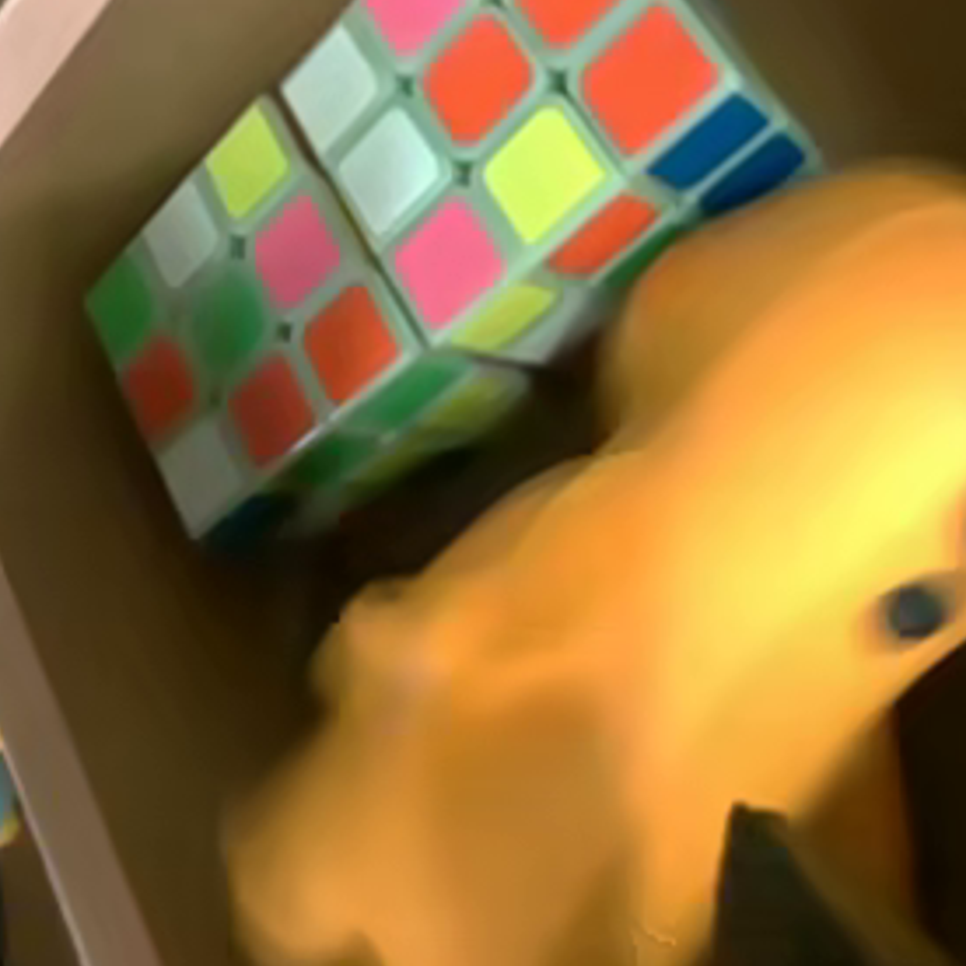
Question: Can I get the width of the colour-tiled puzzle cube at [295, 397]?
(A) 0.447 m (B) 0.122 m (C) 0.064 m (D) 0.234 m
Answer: (C) 0.064 m

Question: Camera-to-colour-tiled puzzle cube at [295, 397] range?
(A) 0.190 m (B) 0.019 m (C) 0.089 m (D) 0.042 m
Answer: (A) 0.190 m

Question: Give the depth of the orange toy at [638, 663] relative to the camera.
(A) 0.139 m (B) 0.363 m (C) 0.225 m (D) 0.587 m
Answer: (A) 0.139 m

